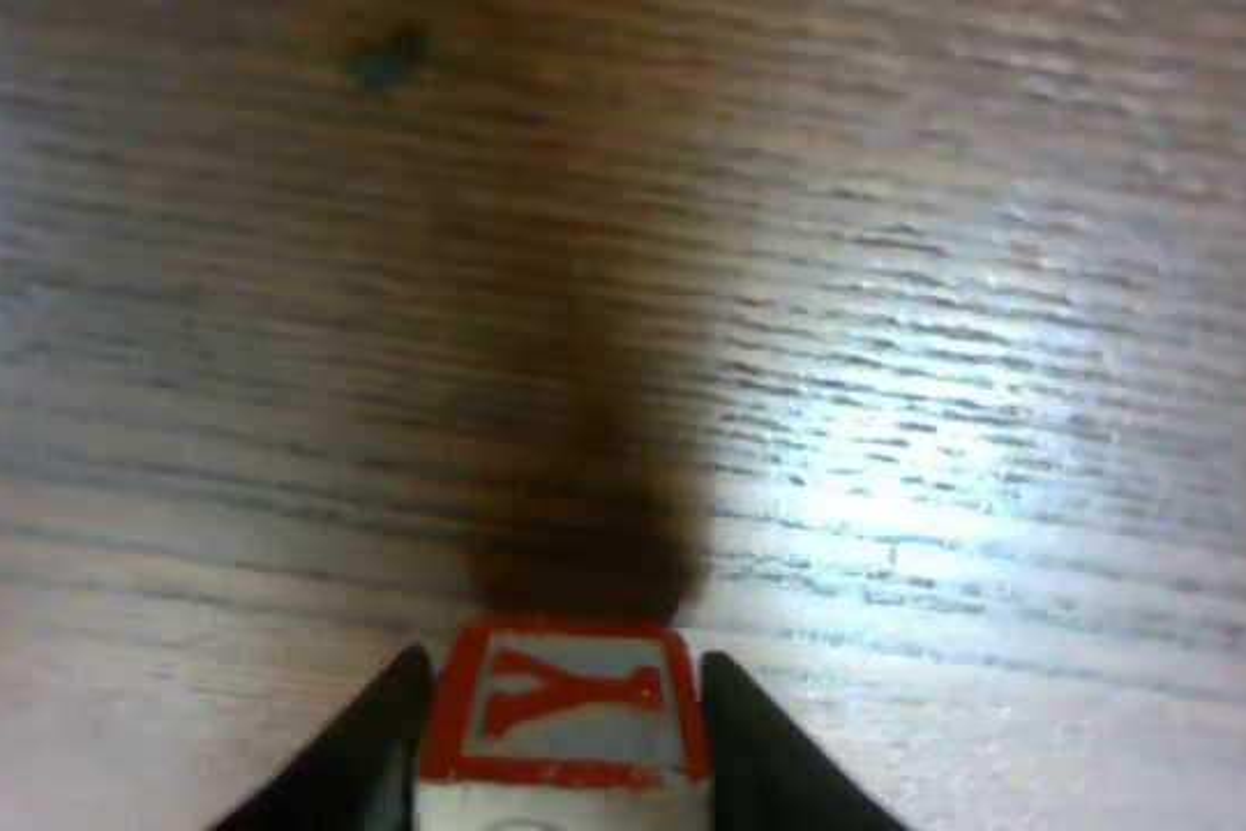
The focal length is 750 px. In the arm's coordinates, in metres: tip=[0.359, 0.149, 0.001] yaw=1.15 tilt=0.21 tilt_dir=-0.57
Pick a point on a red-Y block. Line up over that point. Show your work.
Red-Y block: at (564, 702)
Going straight down, the gripper lands at: (562, 629)
Offset right in the picture: about 0.002 m
Offset up in the picture: about 0.016 m, ignoring height (the point only appears below the landing spot because of the viewpoint)
Picture right, in the arm's axes = (cos(yaw), sin(yaw)) = (cos(1.15), sin(1.15)) = (0.408, 0.913)
Picture up, in the arm's axes = (-sin(yaw), cos(yaw)) = (-0.913, 0.408)
Move = offset right * picture right + offset up * picture up = 0.002 * (0.408, 0.913) + 0.016 * (-0.913, 0.408) = (-0.014, 0.008) m
Goal = tip + move = (0.359, 0.149) + (-0.014, 0.008) = (0.345, 0.157) m
Length of the move = sqrt((-0.014)^2 + 0.008^2) = 0.016 m
Already lined up (within 0.02 m)? 0.016 < 0.02, so yes
